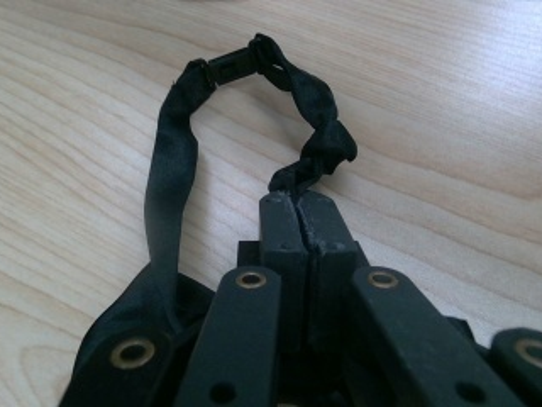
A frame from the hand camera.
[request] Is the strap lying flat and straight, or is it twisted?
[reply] Twisted and looped
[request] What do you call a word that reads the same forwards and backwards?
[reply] A palindrome
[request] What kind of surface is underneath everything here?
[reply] Light wood-grain surface
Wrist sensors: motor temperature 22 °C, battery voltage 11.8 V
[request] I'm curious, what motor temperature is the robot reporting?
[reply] The motor temperature is 22 °C.
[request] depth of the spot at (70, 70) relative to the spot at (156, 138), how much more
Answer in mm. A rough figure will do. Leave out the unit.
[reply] 20
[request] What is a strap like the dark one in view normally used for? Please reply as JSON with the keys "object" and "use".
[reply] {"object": "strap", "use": "fastening, holding or carrying things"}
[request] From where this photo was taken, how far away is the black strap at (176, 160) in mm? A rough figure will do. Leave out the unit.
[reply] 128
